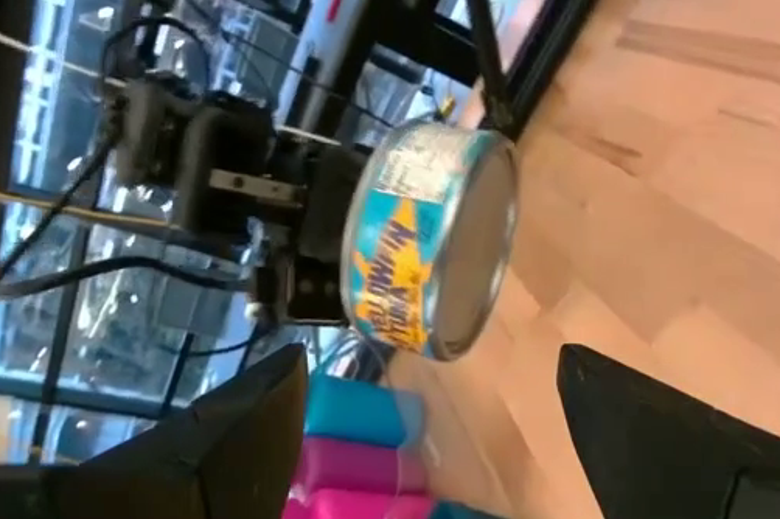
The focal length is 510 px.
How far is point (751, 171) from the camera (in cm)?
33.7
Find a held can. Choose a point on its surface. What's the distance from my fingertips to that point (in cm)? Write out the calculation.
Where the fingertips would meet: at (429, 368), depth ≈ 11.0 cm
Held can: at (432, 236), depth ≈ 14.5 cm
Ahead = object depth - fingertip depth = 14.5 - 11.0 = 3.5 cm
Right of the fingertips ≈ 0.4 cm
Down from the fingertips ≈ -3.1 cm
Distance = √(ahead² + right² + down²) = √(3.5² + 0.4² + (-3.1)²) = 4.7 cm
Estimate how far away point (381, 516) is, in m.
0.516
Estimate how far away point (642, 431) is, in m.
0.076
